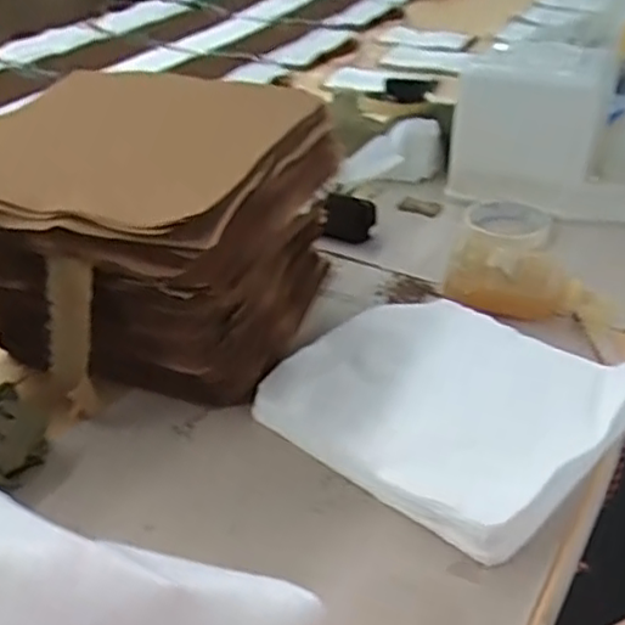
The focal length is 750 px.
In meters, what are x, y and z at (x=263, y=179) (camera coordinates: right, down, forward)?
(-0.034, -0.092, 0.527)

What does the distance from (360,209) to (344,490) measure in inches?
14.82

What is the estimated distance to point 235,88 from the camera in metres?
0.617

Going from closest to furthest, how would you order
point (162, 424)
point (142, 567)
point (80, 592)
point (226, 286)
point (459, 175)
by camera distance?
point (80, 592), point (142, 567), point (226, 286), point (162, 424), point (459, 175)

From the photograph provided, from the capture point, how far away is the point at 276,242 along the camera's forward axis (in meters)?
0.607

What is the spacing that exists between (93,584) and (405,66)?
1.320 metres

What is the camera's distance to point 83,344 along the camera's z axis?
547mm

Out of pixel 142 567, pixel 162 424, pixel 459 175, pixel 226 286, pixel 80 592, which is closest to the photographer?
pixel 80 592

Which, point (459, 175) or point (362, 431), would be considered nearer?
point (362, 431)

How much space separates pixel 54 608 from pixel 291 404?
13.59 inches

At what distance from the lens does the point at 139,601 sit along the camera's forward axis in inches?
10.09

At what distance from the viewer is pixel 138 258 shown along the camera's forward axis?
18.77 inches

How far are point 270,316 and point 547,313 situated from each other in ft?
0.870

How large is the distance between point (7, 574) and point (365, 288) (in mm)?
563

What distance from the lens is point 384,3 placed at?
5.555ft

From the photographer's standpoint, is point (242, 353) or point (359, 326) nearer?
point (242, 353)

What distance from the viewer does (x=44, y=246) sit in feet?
1.645

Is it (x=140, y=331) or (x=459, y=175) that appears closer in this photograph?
(x=140, y=331)

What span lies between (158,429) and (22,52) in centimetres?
105.9

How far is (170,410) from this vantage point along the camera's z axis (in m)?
0.616

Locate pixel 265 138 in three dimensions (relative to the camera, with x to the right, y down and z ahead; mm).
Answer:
(-39, -143, 623)

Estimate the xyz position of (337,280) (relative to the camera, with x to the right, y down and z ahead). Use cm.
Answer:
(2.5, -3.3, 77.8)

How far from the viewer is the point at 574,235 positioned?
0.900m
